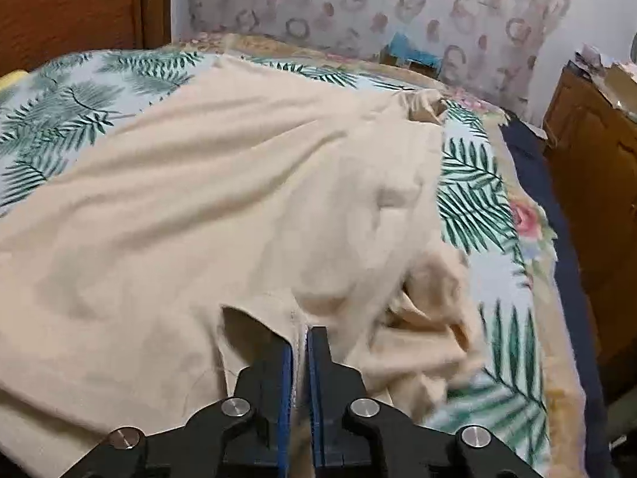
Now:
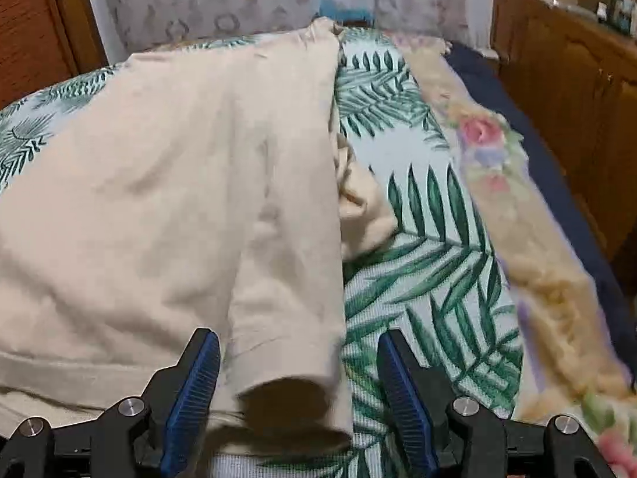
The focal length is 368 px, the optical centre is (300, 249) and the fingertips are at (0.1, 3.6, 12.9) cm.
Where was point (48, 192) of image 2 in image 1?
[105, 194]
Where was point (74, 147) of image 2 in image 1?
[148, 147]
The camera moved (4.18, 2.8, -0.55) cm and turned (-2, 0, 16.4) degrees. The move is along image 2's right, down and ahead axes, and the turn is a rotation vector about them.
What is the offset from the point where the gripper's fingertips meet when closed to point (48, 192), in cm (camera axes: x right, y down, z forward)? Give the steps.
Same point in image 1: (105, 194)
Lens distortion: too large to triangulate
Estimated depth ≈ 16.9 cm
Right of the camera ≈ -14.1 cm
Down from the camera ≈ -3.2 cm
From the fingertips = (right, down, depth) − fingertips = (-14.1, -3.2, 16.9) − (0.1, 3.6, 12.9) = (-14.2, -6.8, 4.0) cm
If I closed now, would that point be between the fingertips? no
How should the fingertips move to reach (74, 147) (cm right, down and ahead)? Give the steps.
Same point in image 1: (148, 147)
Lens distortion: too large to triangulate
Estimated depth ≈ 19.7 cm
Right of the camera ≈ -14.5 cm
Down from the camera ≈ -6.6 cm
From the fingertips = (right, down, depth) − fingertips = (-14.5, -6.6, 19.7) − (0.1, 3.6, 12.9) = (-14.6, -10.2, 6.8) cm
If I closed now, would that point be between the fingertips? no
